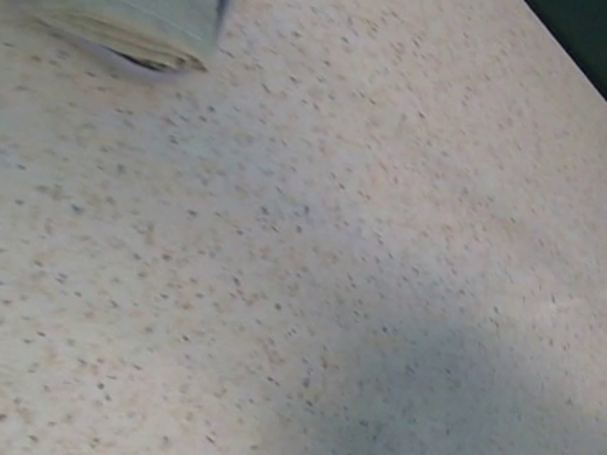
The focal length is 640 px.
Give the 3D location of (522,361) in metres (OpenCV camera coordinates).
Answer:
(0.147, 0.091, 0.430)

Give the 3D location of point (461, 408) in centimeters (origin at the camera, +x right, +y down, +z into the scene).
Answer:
(9.3, 10.7, 37.8)

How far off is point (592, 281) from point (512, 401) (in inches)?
6.28

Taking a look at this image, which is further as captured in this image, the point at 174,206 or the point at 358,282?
the point at 358,282

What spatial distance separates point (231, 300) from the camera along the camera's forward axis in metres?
0.28

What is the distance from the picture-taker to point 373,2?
1.266 feet

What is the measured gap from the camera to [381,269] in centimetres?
35.1

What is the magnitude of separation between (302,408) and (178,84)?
157mm

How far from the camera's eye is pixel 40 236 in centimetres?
22.9

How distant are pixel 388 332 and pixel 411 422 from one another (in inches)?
2.04

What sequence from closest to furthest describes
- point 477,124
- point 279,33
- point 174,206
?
point 174,206 → point 279,33 → point 477,124

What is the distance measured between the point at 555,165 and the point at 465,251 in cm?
14.9

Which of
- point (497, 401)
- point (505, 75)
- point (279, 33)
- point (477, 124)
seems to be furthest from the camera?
point (505, 75)

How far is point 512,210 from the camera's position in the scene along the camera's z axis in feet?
1.49

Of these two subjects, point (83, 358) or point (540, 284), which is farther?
point (540, 284)

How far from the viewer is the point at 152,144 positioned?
26.8 cm

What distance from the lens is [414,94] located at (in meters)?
0.40

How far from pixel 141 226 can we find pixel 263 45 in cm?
11.8

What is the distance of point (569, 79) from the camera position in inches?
21.67

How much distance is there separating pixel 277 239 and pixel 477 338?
166 mm

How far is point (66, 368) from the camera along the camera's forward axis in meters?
0.23

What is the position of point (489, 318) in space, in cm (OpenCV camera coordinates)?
(11.8, 5.9, 41.1)

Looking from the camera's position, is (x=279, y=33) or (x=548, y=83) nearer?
(x=279, y=33)
